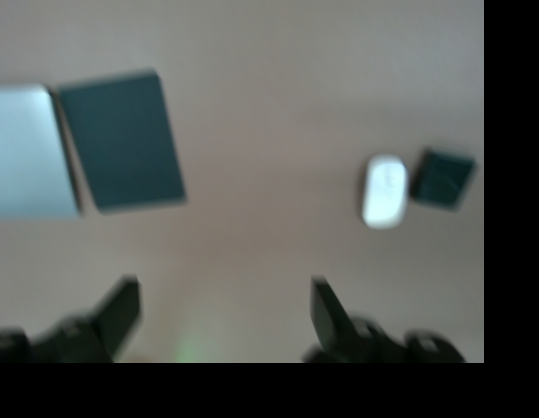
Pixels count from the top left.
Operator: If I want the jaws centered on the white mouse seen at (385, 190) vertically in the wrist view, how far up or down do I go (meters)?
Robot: Up: 0.027 meters
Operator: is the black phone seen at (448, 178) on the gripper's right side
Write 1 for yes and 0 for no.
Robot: 1
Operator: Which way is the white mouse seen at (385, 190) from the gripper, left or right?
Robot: Right
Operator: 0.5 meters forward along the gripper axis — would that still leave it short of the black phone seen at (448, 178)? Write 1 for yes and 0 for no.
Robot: 0
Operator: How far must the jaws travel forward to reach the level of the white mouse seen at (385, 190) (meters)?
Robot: 0.290 meters
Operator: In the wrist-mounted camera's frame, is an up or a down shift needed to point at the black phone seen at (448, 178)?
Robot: Up
